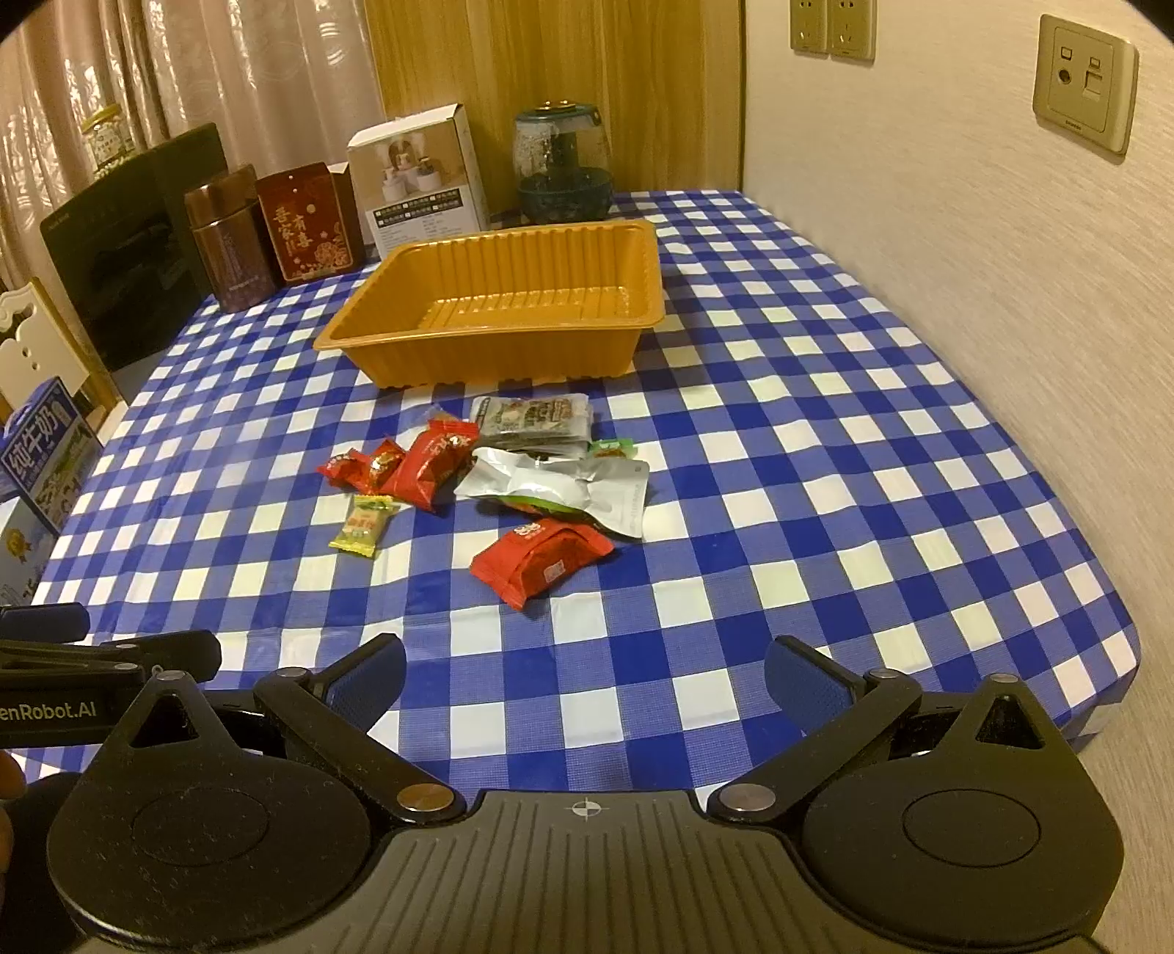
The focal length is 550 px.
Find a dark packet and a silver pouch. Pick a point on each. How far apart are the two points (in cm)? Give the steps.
Dark packet: pixel (533, 419), depth ≈ 36.4 cm
Silver pouch: pixel (573, 489), depth ≈ 31.8 cm
Difference in the image plane ≈ 5.6 cm
Depth difference = 36.4 - 31.8 = 4.6 cm
Total distance = √(difference in the image plane² + depth difference²) = √(5.6² + 4.6²) = 7.2 cm
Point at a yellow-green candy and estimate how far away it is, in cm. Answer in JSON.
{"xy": [364, 525], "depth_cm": 33.2}
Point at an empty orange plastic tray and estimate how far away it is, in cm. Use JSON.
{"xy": [588, 353], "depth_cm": 39.8}
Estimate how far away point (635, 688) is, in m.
0.255
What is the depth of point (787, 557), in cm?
29.6
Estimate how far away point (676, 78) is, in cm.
59.3
